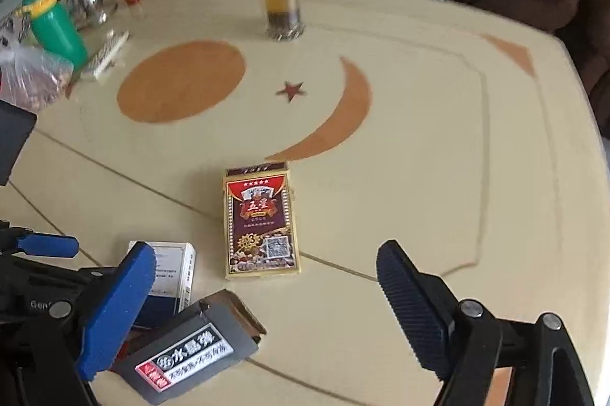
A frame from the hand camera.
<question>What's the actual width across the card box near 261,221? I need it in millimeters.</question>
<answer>55 millimeters</answer>
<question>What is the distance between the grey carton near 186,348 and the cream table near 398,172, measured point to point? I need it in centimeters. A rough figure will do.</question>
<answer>24 centimeters</answer>
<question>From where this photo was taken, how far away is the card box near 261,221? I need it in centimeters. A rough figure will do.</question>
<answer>26 centimeters</answer>
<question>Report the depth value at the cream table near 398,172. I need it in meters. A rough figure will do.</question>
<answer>0.29 meters</answer>
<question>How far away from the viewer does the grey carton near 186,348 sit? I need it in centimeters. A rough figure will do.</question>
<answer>19 centimeters</answer>
